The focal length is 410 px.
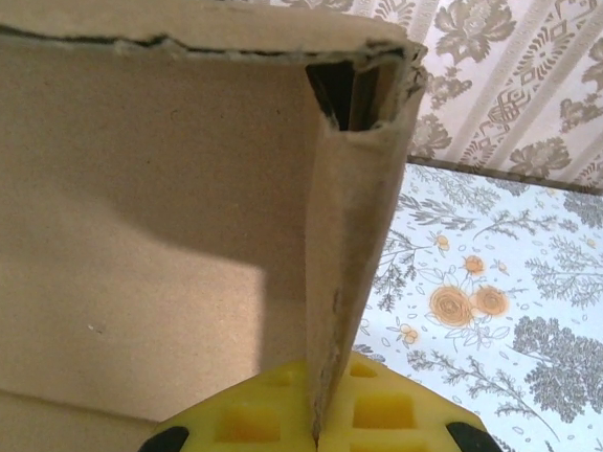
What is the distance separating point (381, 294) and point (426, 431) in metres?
0.319

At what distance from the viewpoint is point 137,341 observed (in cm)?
14.8

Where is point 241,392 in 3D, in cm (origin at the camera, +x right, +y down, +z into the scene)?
(-1.1, 3.0, 7.4)

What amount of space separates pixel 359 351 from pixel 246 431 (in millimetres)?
286

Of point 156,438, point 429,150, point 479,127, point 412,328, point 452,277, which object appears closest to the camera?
point 156,438

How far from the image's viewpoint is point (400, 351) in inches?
13.63

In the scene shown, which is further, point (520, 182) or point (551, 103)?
point (520, 182)

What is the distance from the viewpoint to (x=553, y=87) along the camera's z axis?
1.263 ft

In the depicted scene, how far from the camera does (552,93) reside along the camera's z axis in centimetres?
39.0

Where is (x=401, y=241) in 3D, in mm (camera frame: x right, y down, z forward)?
(100, 15, 408)

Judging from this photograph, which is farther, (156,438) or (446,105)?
(446,105)

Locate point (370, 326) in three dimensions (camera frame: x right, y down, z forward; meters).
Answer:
(0.060, 0.088, 0.355)

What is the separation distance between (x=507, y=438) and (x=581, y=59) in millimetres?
333

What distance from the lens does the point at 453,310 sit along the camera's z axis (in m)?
0.372

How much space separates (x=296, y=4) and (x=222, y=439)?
0.367 metres

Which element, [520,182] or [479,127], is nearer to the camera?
[479,127]

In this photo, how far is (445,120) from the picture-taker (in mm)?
434

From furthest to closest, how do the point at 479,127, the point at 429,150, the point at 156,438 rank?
the point at 429,150
the point at 479,127
the point at 156,438

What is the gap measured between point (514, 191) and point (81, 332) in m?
0.457

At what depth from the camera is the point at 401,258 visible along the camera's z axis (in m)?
0.397

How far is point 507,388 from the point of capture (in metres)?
0.338

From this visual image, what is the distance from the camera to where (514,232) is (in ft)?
1.408
